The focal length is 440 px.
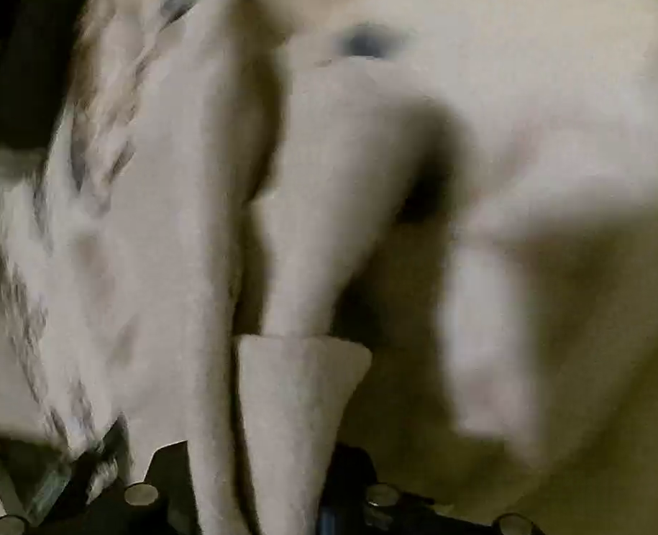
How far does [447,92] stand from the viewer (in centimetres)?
11.5

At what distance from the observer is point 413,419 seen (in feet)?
0.424

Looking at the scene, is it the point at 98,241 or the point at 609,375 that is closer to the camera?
the point at 609,375

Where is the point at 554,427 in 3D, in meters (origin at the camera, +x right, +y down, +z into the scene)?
(0.069, 0.045, 0.112)

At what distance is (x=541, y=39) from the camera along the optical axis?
9.3 cm

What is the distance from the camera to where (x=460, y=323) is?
0.392 feet

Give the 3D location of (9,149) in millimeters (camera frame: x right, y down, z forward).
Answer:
(-349, -141, 385)

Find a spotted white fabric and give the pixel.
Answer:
[621,22]

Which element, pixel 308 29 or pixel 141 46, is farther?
pixel 141 46

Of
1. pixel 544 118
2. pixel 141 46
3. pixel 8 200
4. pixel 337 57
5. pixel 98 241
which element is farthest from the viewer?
pixel 8 200

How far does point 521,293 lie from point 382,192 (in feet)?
0.149

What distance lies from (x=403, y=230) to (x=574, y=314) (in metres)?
0.055

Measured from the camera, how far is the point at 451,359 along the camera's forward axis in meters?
0.121

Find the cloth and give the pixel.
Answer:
[299, 418]

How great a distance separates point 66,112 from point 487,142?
0.367m

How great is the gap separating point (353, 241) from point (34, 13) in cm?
36.0

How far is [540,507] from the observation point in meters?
0.123

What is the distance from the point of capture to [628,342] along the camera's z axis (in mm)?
97

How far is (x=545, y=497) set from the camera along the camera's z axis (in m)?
0.121
